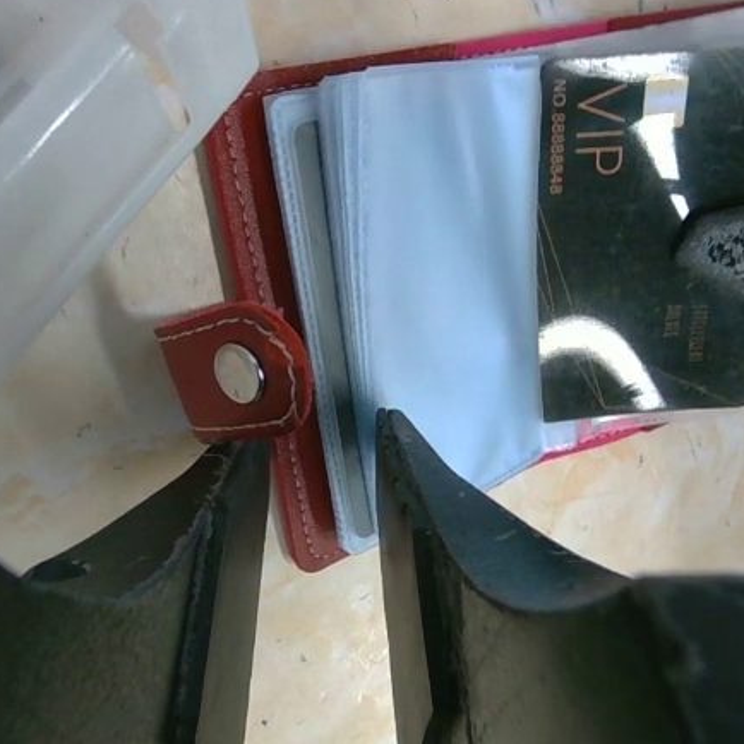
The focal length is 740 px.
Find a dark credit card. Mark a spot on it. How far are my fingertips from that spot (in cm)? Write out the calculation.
Where the fingertips would meet: pixel (317, 429), depth ≈ 14.9 cm
Dark credit card: pixel (650, 230), depth ≈ 16.9 cm
Forward = object depth − fingertip depth = 16.9 − 14.9 = 2.0 cm
Right of the fingertips ≈ 7.6 cm
Down from the fingertips ≈ -4.3 cm
Distance = √(forward² + right² + down²) = √(2.0² + 7.6² + (-4.3)²) = 9.0 cm
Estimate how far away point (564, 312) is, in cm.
17.1
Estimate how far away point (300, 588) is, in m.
0.17
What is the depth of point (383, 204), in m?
0.14
